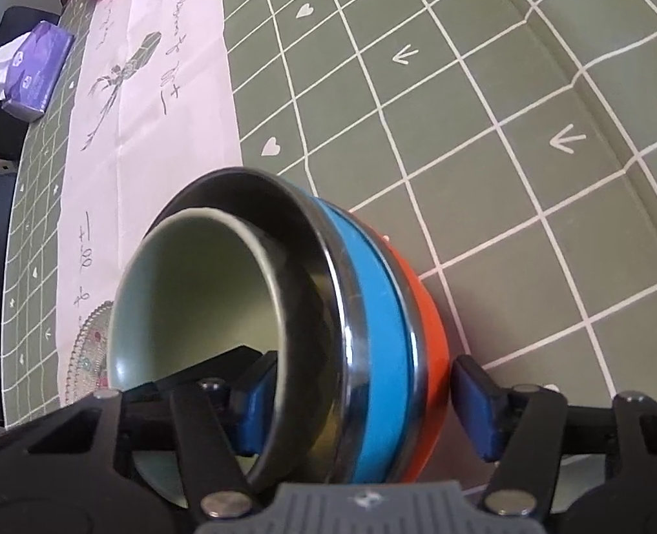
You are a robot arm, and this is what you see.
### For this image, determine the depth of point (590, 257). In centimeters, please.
16.5 cm

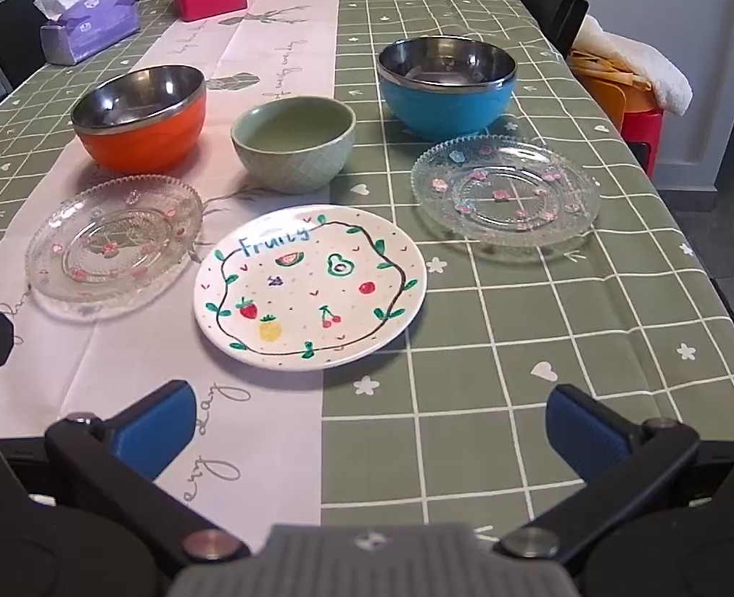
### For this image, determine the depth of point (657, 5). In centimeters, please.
113.0 cm

